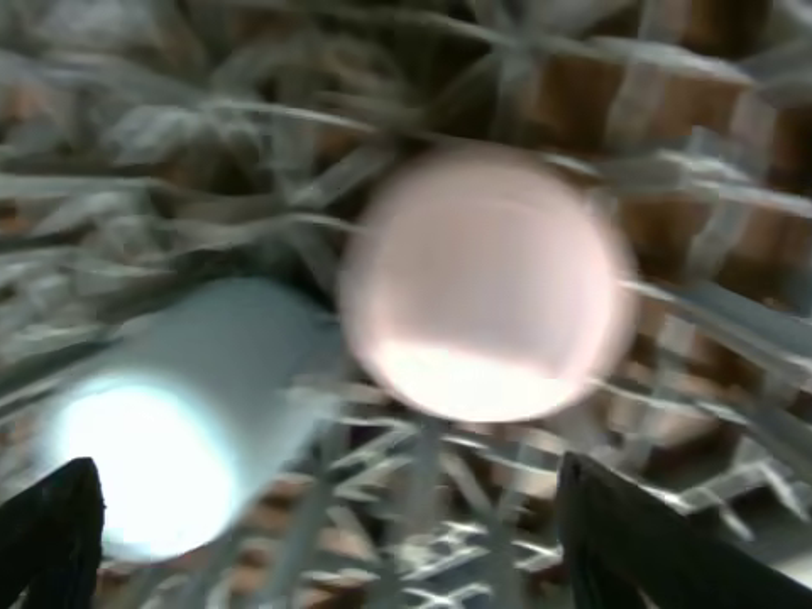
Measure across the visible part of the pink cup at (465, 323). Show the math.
Real size ≈ 5.9 cm
Endpoints: (408, 405), (565, 183)
Size in pixels = √((565 − 408)² + (405 − 183)²) = 272 px
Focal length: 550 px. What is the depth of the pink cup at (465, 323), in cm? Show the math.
Distance = focal length × real size / size in pixels = 550 × 5.9 / 272 = 11.9 cm
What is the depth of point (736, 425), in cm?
20.1
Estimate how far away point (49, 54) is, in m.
0.226
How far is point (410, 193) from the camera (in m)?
0.118
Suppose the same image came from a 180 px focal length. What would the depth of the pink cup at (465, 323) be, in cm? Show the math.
Distance = focal length × real size / size in pixels = 180 × 5.9 / 272 = 3.9 cm
